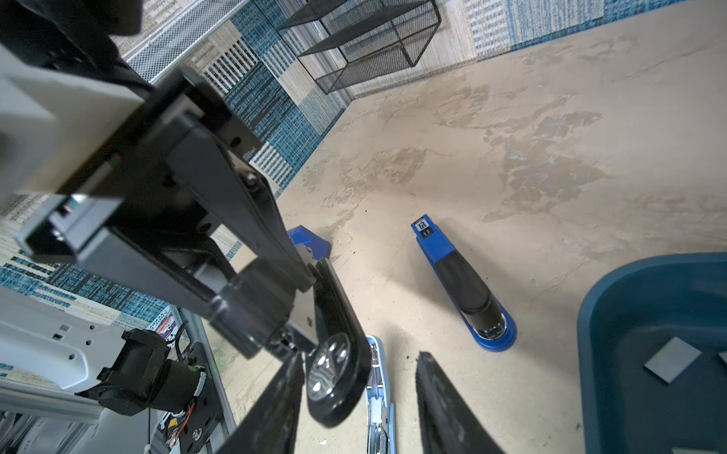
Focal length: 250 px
(1) I'd like to know the distance between the point at <265, 116> and the black stapler near <338, 369>. Measure in centimeters. A rough figure will do. Just the number.
Solution: 76
(2) I need the actual distance from the point at <655, 249> to the point at <468, 416>, not the on-screen one. Measure in centimeters. A rough figure will do. Just the number.
Solution: 25
(3) Work out how far the black stapler near <338, 369> is from the camera's viewpoint. Measure in centimeters. A rough figure will do. Just the number.
Solution: 11
(4) Depth to the point at <347, 228>, please. Measure in centimeters. A rough figure will do. Just the number.
Solution: 45
